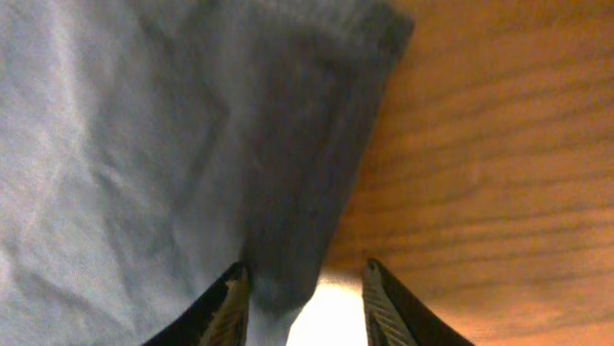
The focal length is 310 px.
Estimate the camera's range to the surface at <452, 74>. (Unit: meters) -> That's 0.086 m.
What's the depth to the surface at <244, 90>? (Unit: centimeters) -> The camera is 8.8 cm from the surface at <244, 90>.
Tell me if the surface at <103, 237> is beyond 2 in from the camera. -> yes
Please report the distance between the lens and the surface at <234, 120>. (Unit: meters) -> 0.090 m or so.
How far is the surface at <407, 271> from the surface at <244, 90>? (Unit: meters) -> 0.073 m
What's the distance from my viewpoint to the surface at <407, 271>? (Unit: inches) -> About 3.8 in.
